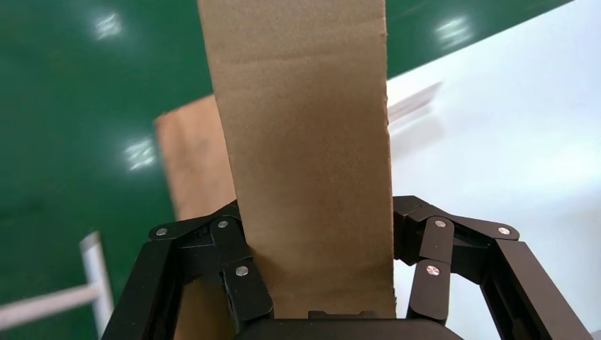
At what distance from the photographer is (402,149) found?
0.624 m

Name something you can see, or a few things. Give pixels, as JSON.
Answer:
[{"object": "small box", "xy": [312, 162]}]

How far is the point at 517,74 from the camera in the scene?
0.603 metres
